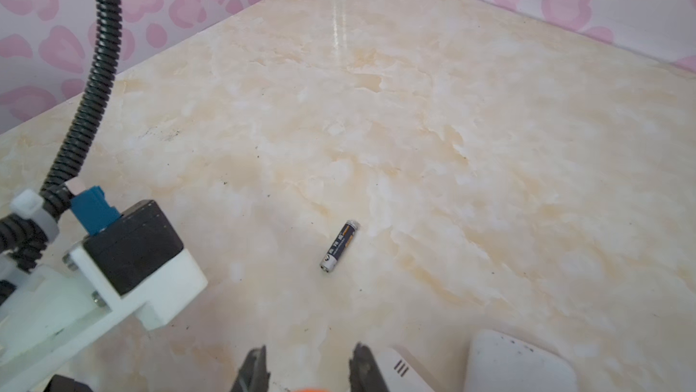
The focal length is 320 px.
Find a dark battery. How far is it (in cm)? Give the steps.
Position in the image: (351, 227)
Edges: (324, 270), (354, 220)
Apparent span = √((354 − 324)² + (270 − 220)²) = 58 px
Physical span ≈ 4.5 cm
Depth = focal length × physical span / apparent span = 320 × 4.5 / 58 = 24.8 cm
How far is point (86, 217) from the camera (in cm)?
13.3
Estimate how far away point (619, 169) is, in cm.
26.9
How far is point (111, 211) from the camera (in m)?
0.138
